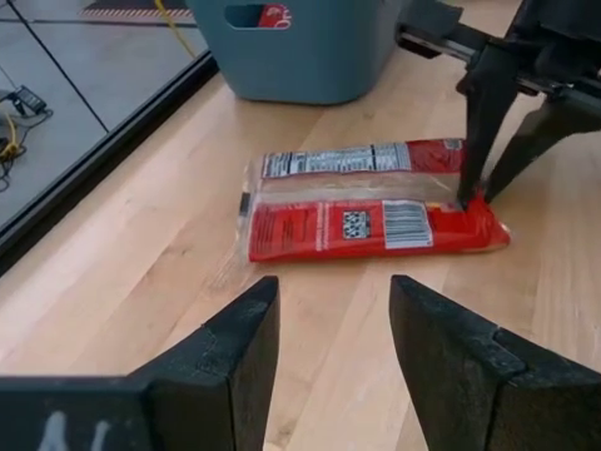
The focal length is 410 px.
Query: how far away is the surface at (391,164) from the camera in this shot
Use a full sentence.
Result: Looking through the camera, the surface at (391,164) is about 289 millimeters away.
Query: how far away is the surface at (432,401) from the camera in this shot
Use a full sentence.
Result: Looking through the camera, the surface at (432,401) is about 80 millimeters away.
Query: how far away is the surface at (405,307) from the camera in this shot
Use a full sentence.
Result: Looking through the camera, the surface at (405,307) is about 93 millimeters away.
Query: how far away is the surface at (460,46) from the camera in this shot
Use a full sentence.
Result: Looking through the camera, the surface at (460,46) is about 233 millimeters away.
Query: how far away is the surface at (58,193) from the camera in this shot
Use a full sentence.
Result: Looking through the camera, the surface at (58,193) is about 333 millimeters away.
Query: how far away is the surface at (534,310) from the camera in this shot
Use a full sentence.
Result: Looking through the camera, the surface at (534,310) is about 214 millimeters away.
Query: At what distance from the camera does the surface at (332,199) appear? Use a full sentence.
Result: The estimated depth of the surface at (332,199) from the camera is 276 millimeters.
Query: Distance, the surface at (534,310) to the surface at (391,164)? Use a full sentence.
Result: The real-world distance between the surface at (534,310) and the surface at (391,164) is approximately 130 millimeters.
